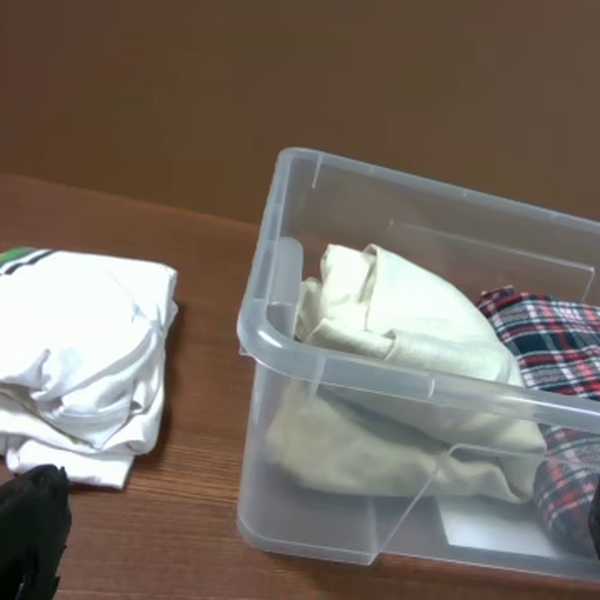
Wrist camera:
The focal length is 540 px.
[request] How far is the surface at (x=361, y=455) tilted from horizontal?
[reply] 88 deg
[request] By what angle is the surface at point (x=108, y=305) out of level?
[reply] 7 deg
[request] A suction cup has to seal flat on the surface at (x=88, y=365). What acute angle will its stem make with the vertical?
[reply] 25 deg
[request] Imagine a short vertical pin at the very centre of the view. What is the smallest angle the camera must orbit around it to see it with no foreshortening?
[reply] 30 deg
